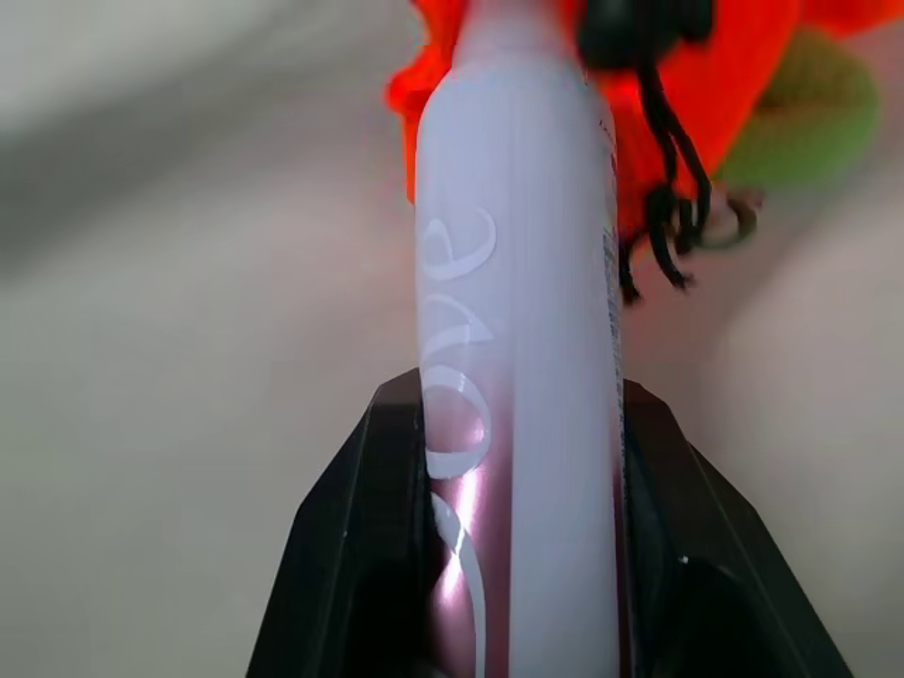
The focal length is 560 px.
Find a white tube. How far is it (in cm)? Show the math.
Pixel: (519, 302)
Endpoints: (420, 341), (618, 338)
Size in pixels = sqrt((618 - 420)^2 + (341 - 338)^2) = 198 px
Physical size ≈ 2.5 cm
Distance = focal length * physical size / size in pixels = 560 * 2.5 / 198 = 7.1 cm
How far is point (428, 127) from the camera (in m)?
0.082
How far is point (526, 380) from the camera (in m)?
0.064
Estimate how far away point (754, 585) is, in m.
0.055
